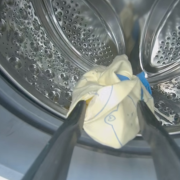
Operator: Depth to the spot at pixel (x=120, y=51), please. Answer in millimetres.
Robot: 381mm
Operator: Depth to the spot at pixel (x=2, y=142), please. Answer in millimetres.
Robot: 136mm
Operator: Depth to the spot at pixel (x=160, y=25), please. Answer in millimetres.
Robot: 315mm
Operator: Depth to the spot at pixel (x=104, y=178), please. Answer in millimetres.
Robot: 144mm
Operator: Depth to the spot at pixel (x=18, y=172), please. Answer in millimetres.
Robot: 129mm
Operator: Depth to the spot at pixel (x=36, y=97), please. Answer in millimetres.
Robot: 191mm
